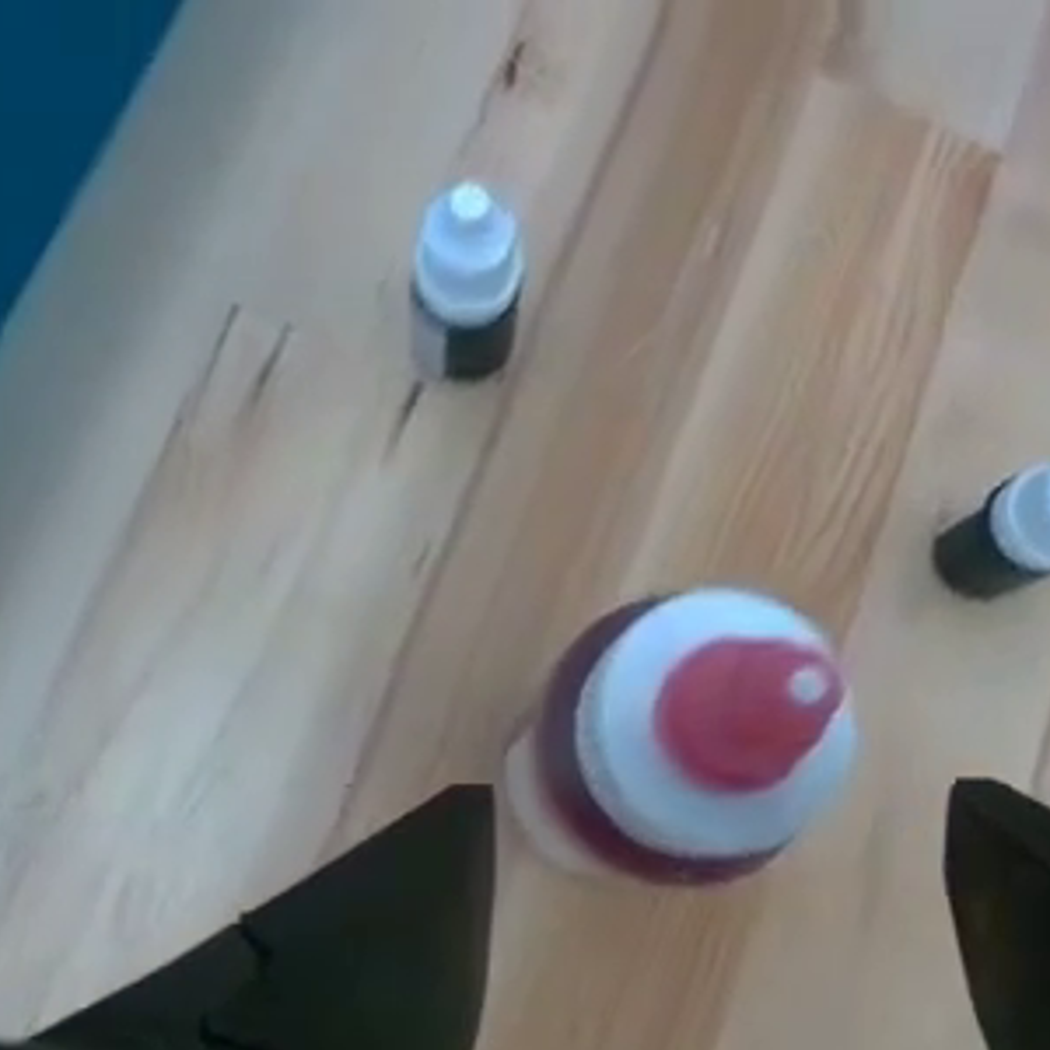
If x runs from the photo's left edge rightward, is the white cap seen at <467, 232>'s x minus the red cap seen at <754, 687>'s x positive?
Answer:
no
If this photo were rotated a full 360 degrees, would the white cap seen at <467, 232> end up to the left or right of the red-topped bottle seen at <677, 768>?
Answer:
left
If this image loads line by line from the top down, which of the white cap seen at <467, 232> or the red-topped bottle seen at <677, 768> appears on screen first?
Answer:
the white cap
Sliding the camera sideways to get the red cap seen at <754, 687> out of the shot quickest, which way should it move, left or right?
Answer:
left
